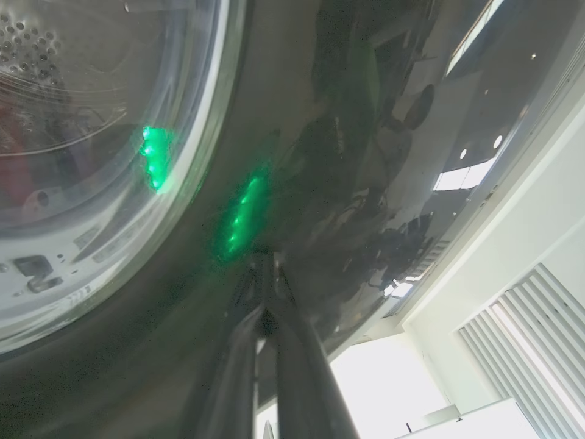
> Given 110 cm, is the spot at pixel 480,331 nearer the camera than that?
No.
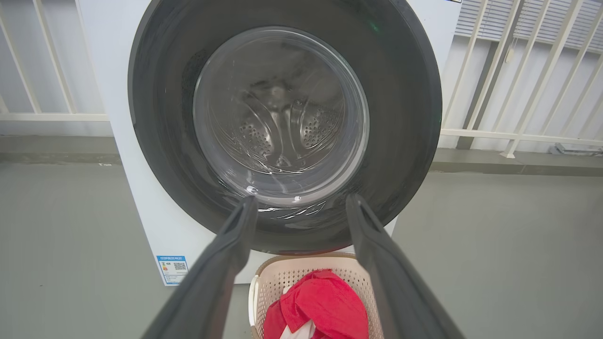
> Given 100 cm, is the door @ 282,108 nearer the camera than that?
Yes.
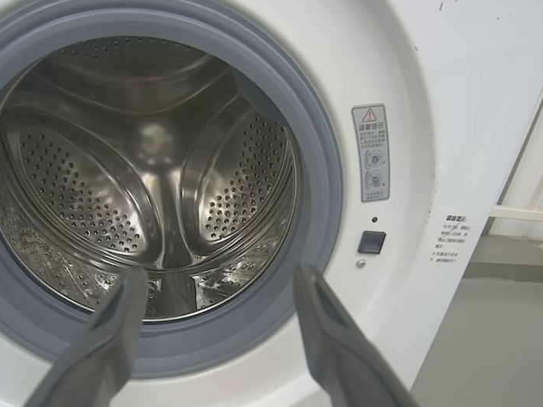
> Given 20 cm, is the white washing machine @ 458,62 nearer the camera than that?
No.
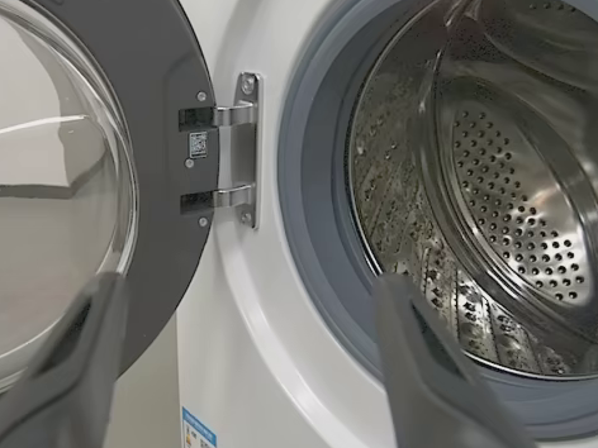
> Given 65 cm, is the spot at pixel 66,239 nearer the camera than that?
Yes.
